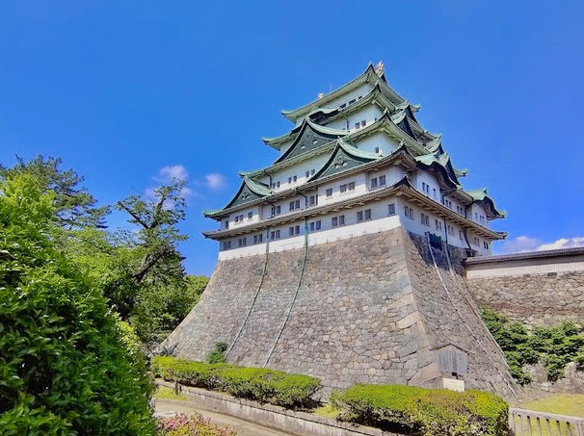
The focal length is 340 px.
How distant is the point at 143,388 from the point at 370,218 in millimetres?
14066

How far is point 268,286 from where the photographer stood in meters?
20.3

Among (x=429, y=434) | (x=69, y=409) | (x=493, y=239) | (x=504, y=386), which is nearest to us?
(x=69, y=409)

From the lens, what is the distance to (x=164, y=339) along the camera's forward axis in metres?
24.6

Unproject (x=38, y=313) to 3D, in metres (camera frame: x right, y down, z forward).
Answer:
(-1.82, 0.68, 2.46)

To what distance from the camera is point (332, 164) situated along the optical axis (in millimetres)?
19674

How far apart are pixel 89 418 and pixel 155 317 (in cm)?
2430

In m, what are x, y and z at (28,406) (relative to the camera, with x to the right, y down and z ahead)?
(-1.72, 1.23, 2.23)

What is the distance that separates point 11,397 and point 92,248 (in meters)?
17.3

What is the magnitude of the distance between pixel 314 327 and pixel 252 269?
23.9 ft

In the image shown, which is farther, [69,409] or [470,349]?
[470,349]

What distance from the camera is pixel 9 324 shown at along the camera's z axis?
2320 mm

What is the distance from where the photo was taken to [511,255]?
1791cm

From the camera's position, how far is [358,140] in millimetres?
21125

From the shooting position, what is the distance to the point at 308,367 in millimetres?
14794

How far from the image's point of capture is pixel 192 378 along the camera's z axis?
1593 cm

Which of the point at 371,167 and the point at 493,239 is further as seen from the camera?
the point at 493,239

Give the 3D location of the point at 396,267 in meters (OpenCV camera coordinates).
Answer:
(4.73, 2.21, 15.13)

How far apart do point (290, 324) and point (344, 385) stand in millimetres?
4720

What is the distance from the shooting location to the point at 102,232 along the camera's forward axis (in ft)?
61.7

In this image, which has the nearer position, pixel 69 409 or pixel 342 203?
pixel 69 409

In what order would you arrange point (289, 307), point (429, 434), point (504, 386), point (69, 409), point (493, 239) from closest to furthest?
point (69, 409), point (429, 434), point (504, 386), point (289, 307), point (493, 239)

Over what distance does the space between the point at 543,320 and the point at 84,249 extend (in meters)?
22.7
